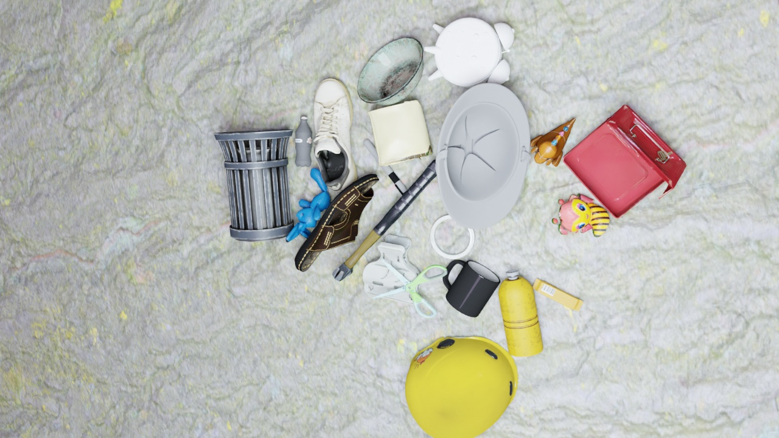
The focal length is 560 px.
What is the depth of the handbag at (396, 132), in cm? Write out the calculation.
Opposite edges: (394, 104), (407, 160)
Real size across the line of sight: about 11.7 cm
Size in the image = sqrt((407 - 394)^2 + (160 - 104)^2) = 57 px
Distance from the camera = focal length * real size / size in the image = 560 * 11.7 / 57 = 114.9 cm
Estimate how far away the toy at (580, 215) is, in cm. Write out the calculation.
Opposite edges: (552, 219), (609, 219)
Real size across the line of sight: about 11.0 cm
Size in the image = 609 - 552 = 57 px
Distance from the camera = focal length * real size / size in the image = 560 * 11.0 / 57 = 108.1 cm
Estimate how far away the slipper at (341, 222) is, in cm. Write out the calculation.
Opposite edges: (370, 173), (305, 271)
Real size across the line of sight: about 24.8 cm
Size in the image = sqrt((370 - 305)^2 + (271 - 173)^2) = 118 px
Distance from the camera = focal length * real size / size in the image = 560 * 24.8 / 118 = 117.7 cm
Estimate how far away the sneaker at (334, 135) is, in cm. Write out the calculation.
Opposite edges: (328, 78), (336, 191)
Real size across the line of sight: about 23.7 cm
Size in the image = sqrt((336 - 328)^2 + (191 - 78)^2) = 113 px
Distance from the camera = focal length * real size / size in the image = 560 * 23.7 / 113 = 117.5 cm
